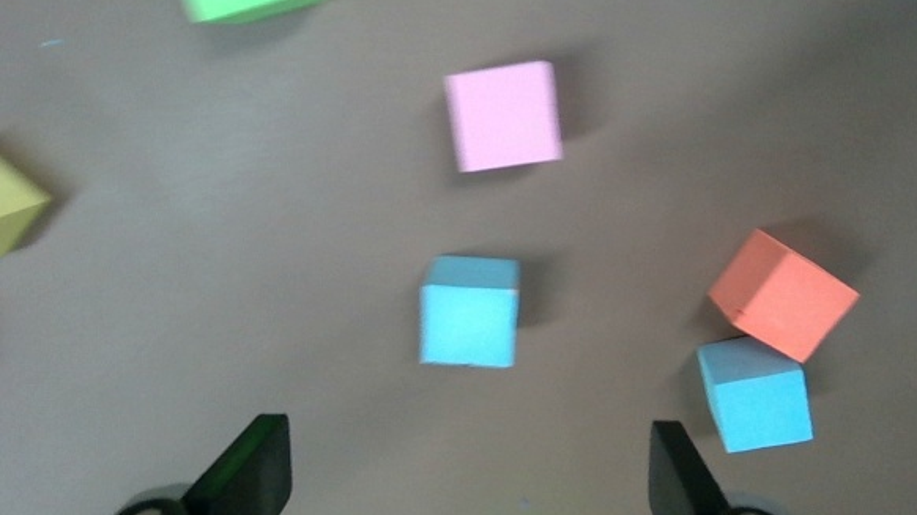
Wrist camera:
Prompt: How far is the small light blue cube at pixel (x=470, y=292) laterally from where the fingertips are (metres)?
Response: 0.016 m to the left

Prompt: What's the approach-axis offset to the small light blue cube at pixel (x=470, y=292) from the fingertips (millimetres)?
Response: 247 mm

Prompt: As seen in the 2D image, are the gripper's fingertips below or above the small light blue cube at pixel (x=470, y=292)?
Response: below

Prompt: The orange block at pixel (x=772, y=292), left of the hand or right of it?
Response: right

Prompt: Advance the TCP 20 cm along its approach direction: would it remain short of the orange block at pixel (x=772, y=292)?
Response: yes

